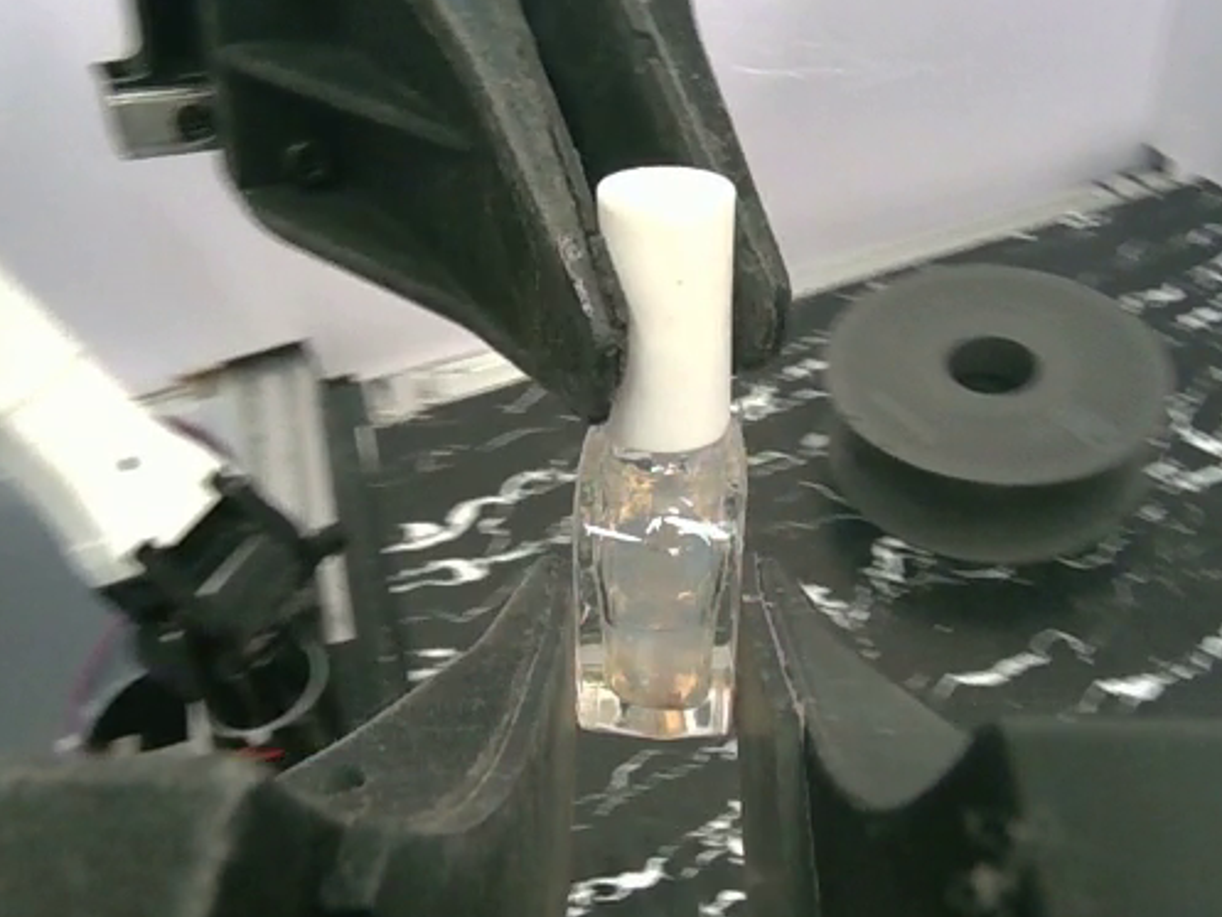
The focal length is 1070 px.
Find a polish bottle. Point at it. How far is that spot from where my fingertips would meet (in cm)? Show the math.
Where the fingertips would meet: at (624, 565), depth: about 14.9 cm
Polish bottle: at (660, 470), depth: about 12.7 cm
Forward = object depth - fingertip depth = 12.7 - 14.9 = -2.2 cm
Right of the fingertips: about 0.5 cm
Down from the fingertips: about -1.4 cm
Total distance = sqrt(forward^2 + right^2 + down^2) = sqrt((-2.2)^2 + 0.5^2 + (-1.4)^2) = 2.7 cm
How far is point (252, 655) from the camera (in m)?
0.498
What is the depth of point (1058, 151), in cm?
93.1
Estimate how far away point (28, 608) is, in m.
0.650
